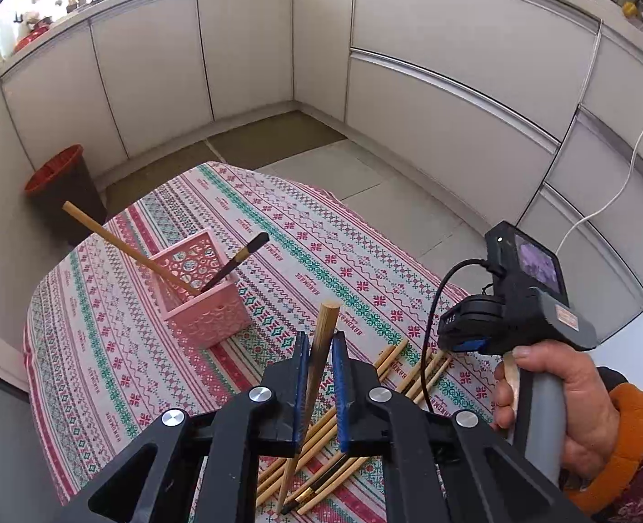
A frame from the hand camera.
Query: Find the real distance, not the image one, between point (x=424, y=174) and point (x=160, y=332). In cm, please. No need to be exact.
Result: 83
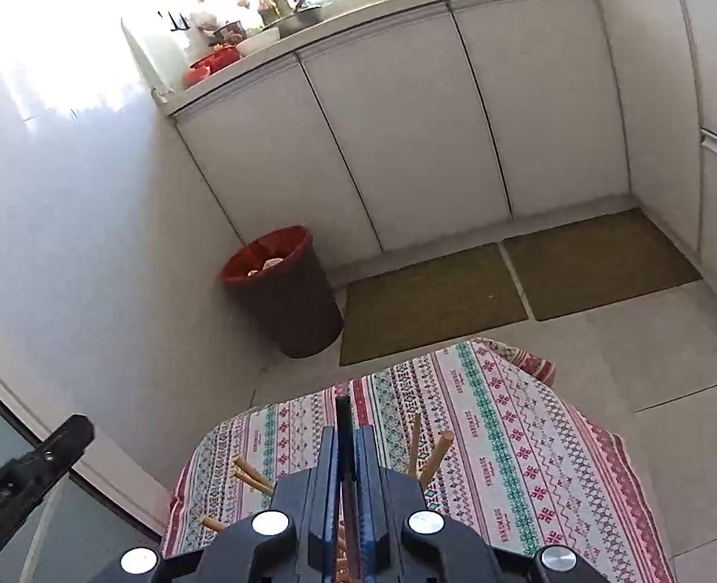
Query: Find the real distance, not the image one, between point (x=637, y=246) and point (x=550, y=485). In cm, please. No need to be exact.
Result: 91
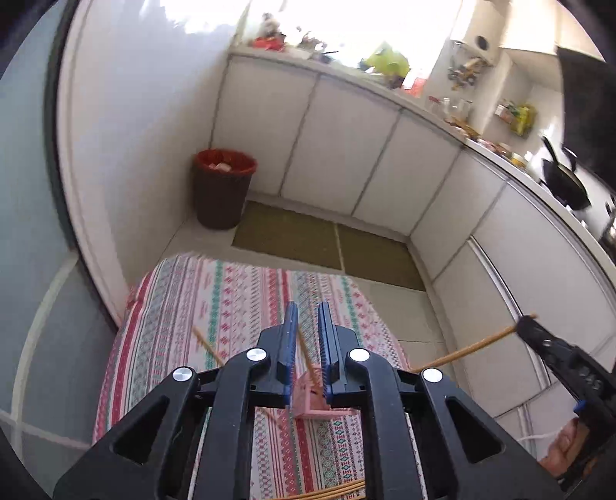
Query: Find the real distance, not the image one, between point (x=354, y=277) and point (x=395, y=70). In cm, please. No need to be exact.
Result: 117
